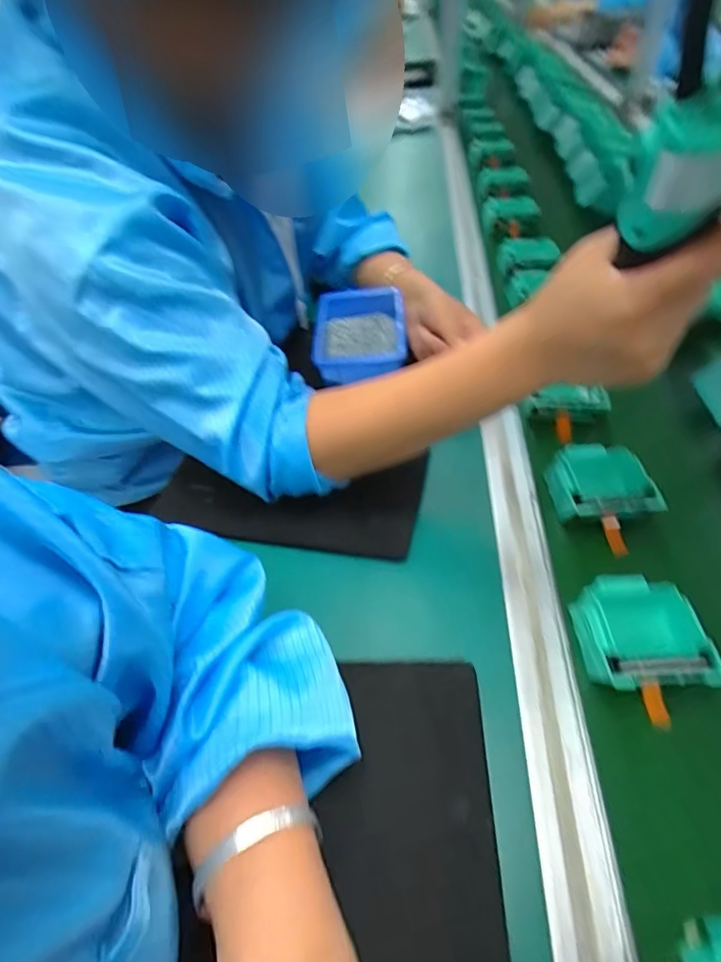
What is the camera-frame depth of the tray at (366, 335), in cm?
60.5
